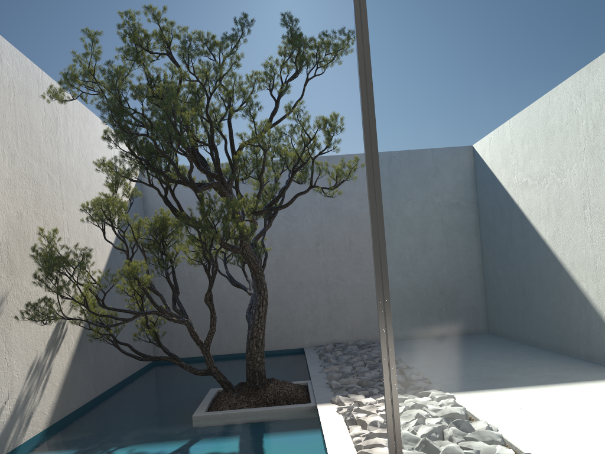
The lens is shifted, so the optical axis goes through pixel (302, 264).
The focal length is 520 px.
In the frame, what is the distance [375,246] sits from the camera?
1.70 meters

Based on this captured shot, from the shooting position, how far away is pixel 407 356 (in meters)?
1.71

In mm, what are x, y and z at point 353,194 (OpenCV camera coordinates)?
(736, -1030, 7614)

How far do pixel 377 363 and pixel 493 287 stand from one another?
417cm

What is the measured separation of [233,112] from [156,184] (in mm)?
3926

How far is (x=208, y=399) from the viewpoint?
4.75 meters

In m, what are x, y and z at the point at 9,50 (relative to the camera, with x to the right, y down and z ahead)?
(-2.24, -1.64, 4.00)

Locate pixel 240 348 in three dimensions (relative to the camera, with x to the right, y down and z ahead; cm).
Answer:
(-90, 120, 752)

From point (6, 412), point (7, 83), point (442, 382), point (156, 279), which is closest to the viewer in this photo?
point (442, 382)

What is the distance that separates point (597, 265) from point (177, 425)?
10.9 feet

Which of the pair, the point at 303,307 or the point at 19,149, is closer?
the point at 19,149

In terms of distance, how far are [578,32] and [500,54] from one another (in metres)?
0.28

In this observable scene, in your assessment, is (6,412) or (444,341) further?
(6,412)

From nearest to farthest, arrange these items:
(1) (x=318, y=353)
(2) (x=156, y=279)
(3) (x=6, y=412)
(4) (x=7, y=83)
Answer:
1. (3) (x=6, y=412)
2. (4) (x=7, y=83)
3. (1) (x=318, y=353)
4. (2) (x=156, y=279)

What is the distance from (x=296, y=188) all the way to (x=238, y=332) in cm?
225

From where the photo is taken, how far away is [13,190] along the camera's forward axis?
3.91 metres

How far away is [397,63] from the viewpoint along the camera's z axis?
1727 millimetres

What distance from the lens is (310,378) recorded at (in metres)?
5.44

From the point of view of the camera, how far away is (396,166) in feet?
5.64

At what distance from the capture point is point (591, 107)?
1.74 m

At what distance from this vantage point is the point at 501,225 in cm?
173

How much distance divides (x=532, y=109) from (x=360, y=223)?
587 cm

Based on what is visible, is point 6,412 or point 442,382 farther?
point 6,412
